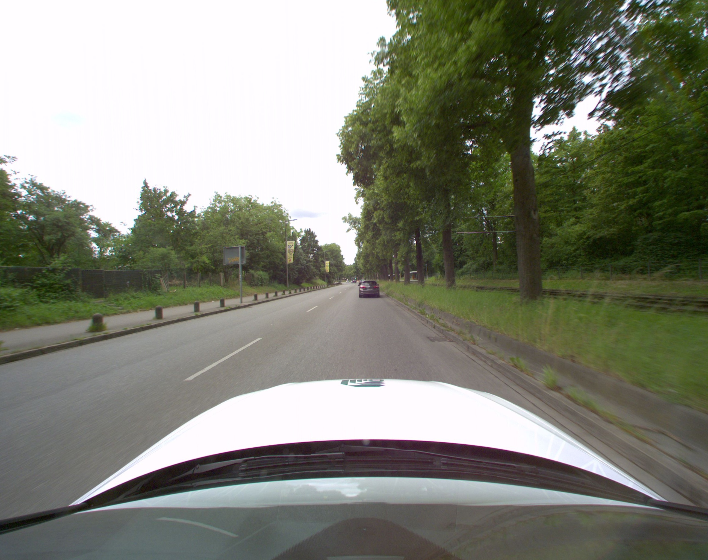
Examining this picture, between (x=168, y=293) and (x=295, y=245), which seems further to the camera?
(x=295, y=245)

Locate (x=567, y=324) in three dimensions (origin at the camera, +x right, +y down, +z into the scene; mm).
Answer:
(3444, 746, 4374)

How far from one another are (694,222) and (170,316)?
31.7m

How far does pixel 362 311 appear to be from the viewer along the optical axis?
12555 mm

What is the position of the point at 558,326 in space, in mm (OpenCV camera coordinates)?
(3336, 788, 4418)

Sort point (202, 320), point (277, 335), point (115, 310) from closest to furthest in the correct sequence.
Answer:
1. point (277, 335)
2. point (202, 320)
3. point (115, 310)

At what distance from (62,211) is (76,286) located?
7.58m

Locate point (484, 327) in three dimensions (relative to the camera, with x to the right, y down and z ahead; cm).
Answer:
(282, 110, 594)

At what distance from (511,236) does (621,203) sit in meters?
13.6

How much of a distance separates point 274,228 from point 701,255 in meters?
42.7

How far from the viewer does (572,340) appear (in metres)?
3.85

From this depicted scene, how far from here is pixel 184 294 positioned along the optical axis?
18606 millimetres

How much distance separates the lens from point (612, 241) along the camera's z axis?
69.4 feet

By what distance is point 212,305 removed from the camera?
17161mm

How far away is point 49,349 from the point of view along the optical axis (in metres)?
6.57

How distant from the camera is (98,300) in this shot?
13.3 metres

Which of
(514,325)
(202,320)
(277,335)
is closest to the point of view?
(514,325)

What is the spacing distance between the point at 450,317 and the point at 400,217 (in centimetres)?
774

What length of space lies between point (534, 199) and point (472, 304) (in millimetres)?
3427

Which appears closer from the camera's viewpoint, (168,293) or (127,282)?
(127,282)

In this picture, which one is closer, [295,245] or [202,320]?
[202,320]

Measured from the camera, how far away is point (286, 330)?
7962mm

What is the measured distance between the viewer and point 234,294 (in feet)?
80.2
